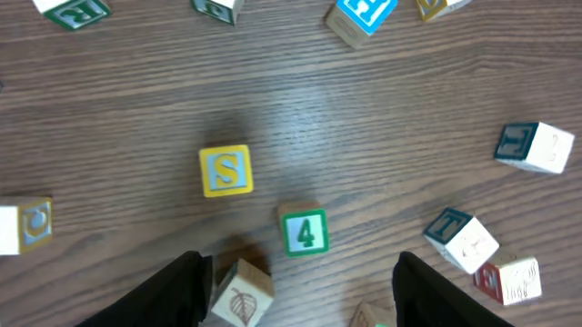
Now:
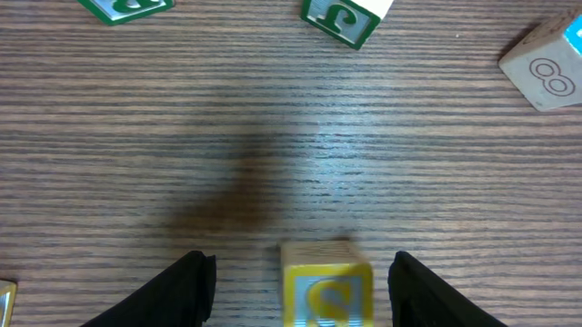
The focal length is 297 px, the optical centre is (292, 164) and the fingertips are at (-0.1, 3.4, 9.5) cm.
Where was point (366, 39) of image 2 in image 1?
[233, 19]
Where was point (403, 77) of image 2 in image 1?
[266, 39]
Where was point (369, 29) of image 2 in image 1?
[230, 14]
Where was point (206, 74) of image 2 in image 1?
[142, 55]
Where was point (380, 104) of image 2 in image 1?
[255, 58]
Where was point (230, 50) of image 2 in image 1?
[154, 37]
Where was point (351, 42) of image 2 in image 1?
[227, 21]
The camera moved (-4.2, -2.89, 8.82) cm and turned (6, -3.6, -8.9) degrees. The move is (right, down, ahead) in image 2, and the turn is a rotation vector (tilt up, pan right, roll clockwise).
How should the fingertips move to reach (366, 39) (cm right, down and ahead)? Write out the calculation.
In image 1: (233, 19)
Lens distortion: small
Without the rotation = (233, 19) rotated by (-6, 3.6, 8.9) degrees = (274, 51)
Shift in x = 274 - 366 = -92 px
Pixels from centre = 274 - 292 = -18 px
Depth = (focal length * move right - pixels from centre * move ahead) / shift = (297 * (-4.2) - (-18) * 8.82) / (-92) = (-1247.4 - (-158.76)) / (-92) = -1088.64 / (-92) = 11.8 cm
Right of the camera = (x - centre x) * depth / focal length = (366 - 292) * 11.8 / 297 = 2.9 cm
Down from the camera = (y - centre y) * depth / focal length = (39 - 164) * 11.8 / 297 = -5.0 cm
Offset = (right, down, depth) - fingertips = (2.9, -5.0, 11.8) - (-0.1, 3.4, 9.5) = (3.0, -8.4, 2.3) cm
Would closing now pinch that exact spot? no
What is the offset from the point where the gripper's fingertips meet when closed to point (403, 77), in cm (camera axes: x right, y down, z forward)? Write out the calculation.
In image 1: (266, 39)
Lens distortion: small
Without the rotation = (266, 39) rotated by (-6, 3.6, 8.9) degrees = (302, 73)
Shift in x = 302 - 403 = -101 px
Pixels from centre = 302 - 292 = 10 px
Depth = (focal length * move right - pixels from centre * move ahead) / shift = (297 * (-4.2) - 10 * 8.82) / (-101) = (-1247.4 - 88.2) / (-101) = -1335.6 / (-101) = 13.2 cm
Right of the camera = (x - centre x) * depth / focal length = (403 - 292) * 13.2 / 297 = 4.9 cm
Down from the camera = (y - centre y) * depth / focal length = (77 - 164) * 13.2 / 297 = -3.9 cm
Offset = (right, down, depth) - fingertips = (4.9, -3.9, 13.2) - (-0.1, 3.4, 9.5) = (5.0, -7.3, 3.7) cm
Would closing now pinch that exact spot? no
